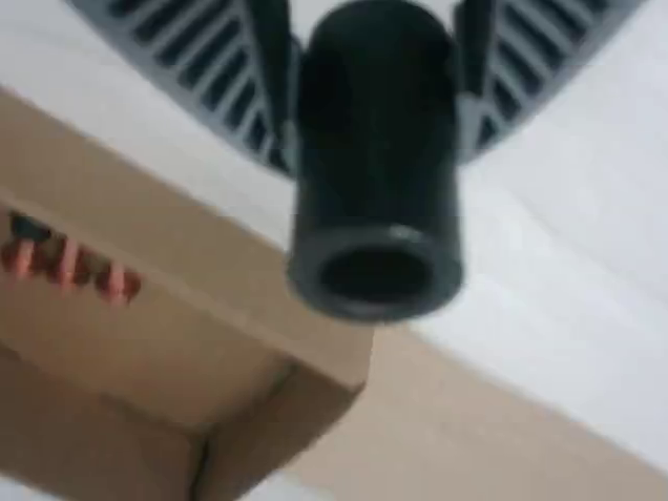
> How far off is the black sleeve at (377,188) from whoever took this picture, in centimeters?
8.5 centimeters
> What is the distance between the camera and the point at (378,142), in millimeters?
88 millimeters
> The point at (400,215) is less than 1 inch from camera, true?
no
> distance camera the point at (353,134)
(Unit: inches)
3.6 inches
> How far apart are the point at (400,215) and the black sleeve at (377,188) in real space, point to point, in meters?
0.007 meters
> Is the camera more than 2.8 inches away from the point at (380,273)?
yes
